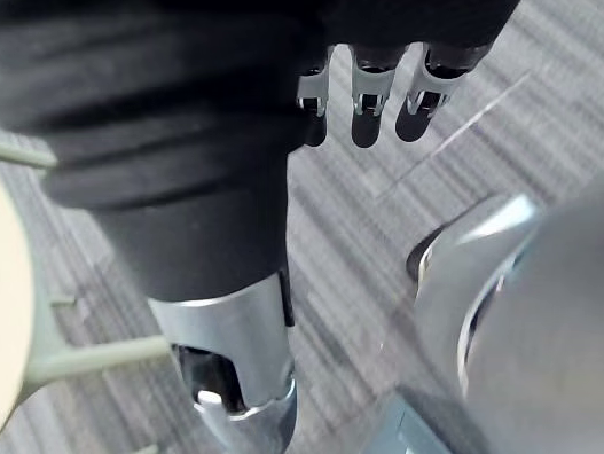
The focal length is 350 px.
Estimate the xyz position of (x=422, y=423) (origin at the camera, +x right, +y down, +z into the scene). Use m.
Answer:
(0.175, 0.286, 0.499)

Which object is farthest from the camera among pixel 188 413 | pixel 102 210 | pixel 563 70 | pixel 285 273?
pixel 188 413

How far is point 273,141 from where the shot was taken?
5.7cm

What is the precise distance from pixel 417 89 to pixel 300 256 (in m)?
0.540

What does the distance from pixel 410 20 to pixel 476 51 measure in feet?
0.172

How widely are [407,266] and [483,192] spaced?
0.560 ft

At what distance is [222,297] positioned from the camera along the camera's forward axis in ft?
0.200

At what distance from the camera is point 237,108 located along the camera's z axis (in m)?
0.052

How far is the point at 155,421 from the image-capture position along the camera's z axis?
76.2 cm

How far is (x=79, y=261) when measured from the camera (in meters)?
0.918

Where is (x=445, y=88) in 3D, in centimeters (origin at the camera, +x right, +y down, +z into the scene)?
(5.8, -5.6, 13.9)

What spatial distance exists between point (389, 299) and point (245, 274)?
1.858 feet

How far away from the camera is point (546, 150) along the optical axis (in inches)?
20.70

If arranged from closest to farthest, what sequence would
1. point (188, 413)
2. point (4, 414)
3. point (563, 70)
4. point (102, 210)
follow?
point (102, 210) → point (4, 414) → point (563, 70) → point (188, 413)

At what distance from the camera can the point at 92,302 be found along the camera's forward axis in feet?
2.889

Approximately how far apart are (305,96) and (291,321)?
95mm

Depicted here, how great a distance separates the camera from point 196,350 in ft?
0.216

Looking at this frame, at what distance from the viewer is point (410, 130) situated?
0.173 meters

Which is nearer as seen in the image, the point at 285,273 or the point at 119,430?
the point at 285,273

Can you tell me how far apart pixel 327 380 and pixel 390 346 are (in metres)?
0.132

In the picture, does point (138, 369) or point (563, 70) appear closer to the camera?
point (563, 70)

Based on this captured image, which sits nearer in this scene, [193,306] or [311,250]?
[193,306]

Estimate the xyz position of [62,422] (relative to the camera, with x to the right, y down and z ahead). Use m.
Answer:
(-0.602, 0.492, 0.885)
